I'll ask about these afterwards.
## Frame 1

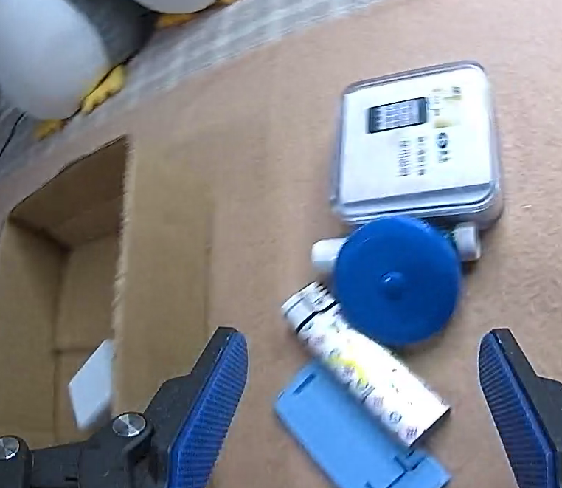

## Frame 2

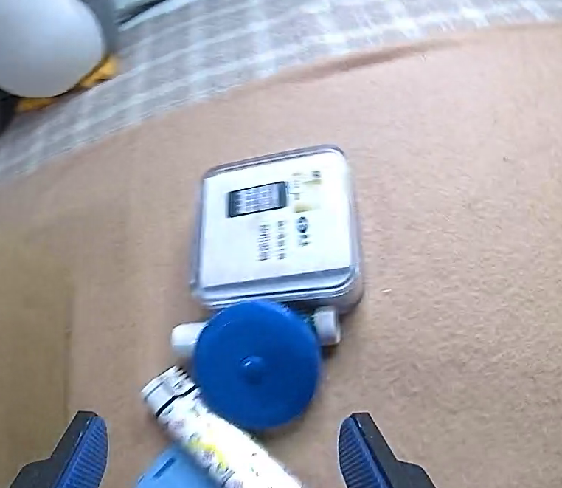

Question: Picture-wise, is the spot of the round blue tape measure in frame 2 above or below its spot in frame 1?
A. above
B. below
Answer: B

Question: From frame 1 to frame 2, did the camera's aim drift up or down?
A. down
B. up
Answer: B

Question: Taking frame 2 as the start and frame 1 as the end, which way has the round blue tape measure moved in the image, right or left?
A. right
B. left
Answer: A

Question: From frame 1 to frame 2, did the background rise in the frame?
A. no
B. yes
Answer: A

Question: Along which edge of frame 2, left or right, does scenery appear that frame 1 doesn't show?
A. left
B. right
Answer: B

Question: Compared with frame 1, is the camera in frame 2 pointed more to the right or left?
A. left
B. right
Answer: B

